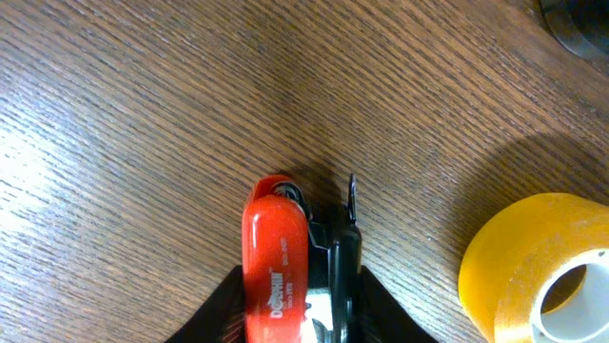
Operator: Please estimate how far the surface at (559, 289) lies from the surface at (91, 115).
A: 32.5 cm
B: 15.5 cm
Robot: B
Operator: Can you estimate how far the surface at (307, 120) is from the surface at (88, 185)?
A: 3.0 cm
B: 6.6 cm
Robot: B
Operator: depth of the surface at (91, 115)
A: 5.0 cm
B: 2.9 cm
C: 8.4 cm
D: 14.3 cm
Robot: C
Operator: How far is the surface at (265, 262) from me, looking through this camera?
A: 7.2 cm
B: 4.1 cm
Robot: A
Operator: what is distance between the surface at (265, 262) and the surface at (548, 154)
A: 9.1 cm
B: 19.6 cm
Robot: A
